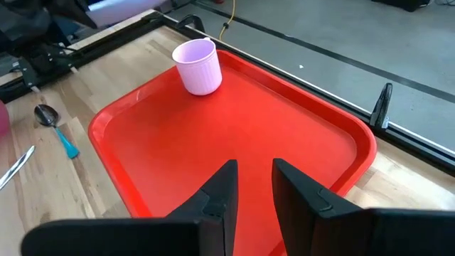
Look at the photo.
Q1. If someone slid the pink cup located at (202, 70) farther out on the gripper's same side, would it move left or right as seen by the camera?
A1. Left

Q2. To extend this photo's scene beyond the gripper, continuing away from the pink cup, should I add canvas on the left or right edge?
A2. Right

